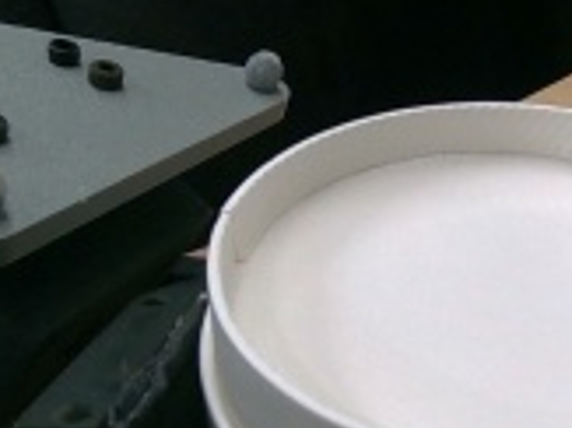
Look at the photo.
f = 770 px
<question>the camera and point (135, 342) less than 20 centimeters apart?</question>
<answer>yep</answer>
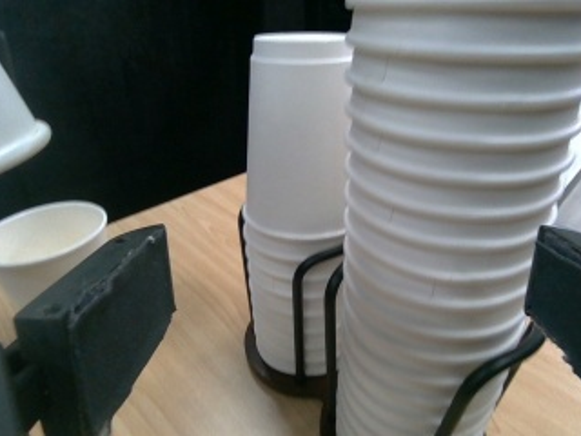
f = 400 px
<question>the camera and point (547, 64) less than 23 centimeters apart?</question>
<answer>yep</answer>
